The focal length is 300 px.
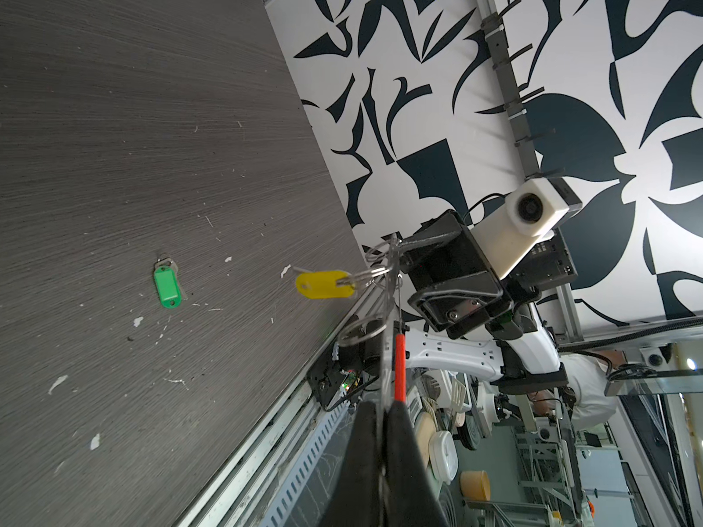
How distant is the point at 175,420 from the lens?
35.7 centimetres

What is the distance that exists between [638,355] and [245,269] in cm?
84.0

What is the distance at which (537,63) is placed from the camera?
550mm

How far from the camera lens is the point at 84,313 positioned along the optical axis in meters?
0.315

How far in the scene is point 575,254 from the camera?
0.632 meters

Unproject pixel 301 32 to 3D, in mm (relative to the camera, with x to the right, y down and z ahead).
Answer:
(-123, -544, 737)

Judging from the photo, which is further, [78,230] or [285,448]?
[285,448]

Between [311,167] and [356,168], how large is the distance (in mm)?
150

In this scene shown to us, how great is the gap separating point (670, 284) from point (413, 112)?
668 millimetres

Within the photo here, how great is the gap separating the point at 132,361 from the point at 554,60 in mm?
816

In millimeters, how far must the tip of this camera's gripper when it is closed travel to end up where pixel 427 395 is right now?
897

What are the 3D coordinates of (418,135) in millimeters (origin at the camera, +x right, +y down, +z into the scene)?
(167, -294, 696)

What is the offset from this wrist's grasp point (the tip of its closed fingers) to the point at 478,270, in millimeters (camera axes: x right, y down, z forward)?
(101, -42, 148)

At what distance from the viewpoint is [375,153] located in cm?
75.8

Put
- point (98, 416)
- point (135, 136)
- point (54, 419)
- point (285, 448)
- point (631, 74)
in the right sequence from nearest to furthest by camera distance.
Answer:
point (54, 419) → point (98, 416) → point (135, 136) → point (285, 448) → point (631, 74)

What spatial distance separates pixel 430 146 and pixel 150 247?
1.940 feet

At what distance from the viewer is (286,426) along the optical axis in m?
0.474

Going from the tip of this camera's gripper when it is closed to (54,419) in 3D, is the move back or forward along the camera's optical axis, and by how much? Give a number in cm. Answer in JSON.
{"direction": "forward", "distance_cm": 19.0}

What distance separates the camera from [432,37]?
61.7cm

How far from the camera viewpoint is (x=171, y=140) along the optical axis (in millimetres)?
427

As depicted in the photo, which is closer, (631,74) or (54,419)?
(54,419)

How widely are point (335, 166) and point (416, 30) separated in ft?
1.153

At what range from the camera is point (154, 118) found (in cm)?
41.5

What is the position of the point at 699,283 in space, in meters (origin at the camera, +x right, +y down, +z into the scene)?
(0.728, 0.041, 0.548)

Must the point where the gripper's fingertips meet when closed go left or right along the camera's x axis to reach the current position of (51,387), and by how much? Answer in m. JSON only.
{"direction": "left", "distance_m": 0.266}

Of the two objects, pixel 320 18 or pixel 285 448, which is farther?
pixel 320 18

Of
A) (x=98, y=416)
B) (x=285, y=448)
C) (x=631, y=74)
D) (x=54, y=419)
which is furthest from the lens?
(x=631, y=74)
